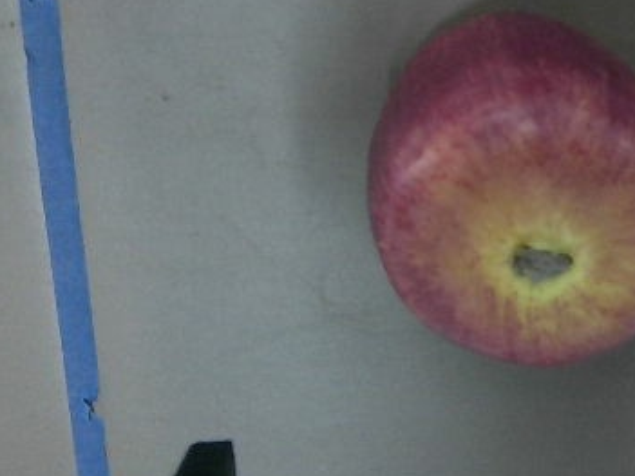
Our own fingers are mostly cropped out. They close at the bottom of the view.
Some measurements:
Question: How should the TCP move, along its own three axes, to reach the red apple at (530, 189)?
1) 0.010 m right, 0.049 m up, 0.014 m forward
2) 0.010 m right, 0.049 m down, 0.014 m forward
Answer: 1

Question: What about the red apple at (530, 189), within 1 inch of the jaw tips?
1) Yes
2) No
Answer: 2

